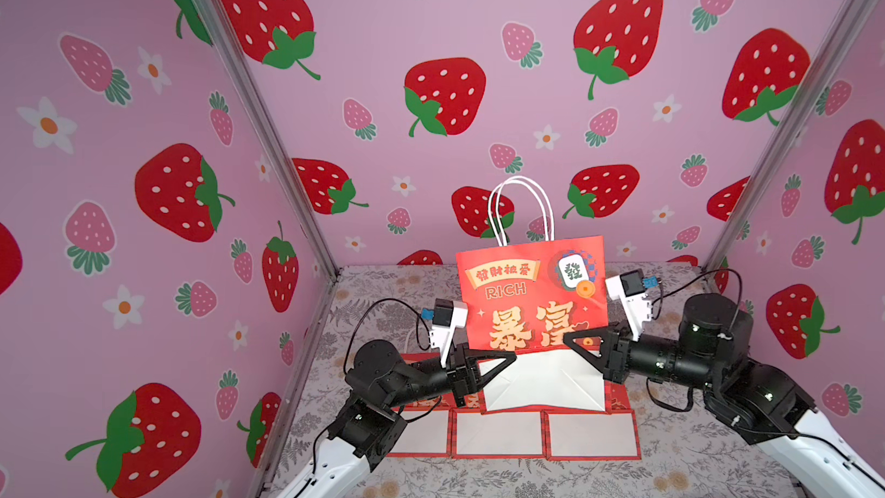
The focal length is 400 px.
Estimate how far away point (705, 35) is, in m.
0.792
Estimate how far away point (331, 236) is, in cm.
116.0
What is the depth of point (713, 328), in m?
0.438
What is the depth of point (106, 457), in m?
0.554
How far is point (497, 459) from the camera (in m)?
0.875
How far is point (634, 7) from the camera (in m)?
0.760
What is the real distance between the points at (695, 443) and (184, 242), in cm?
110.3
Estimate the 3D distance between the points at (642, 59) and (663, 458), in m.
0.856
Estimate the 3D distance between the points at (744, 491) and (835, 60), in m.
0.898
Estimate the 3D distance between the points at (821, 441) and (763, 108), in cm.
81.1
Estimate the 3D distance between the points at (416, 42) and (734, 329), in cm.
79.2
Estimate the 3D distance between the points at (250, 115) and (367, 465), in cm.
81.0
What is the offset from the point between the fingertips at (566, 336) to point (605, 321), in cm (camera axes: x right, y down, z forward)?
5.1, -2.4, -2.9
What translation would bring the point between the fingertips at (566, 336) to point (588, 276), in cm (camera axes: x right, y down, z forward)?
2.4, -8.7, -4.5
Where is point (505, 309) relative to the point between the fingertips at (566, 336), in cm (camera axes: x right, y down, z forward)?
-9.2, -4.1, -1.6
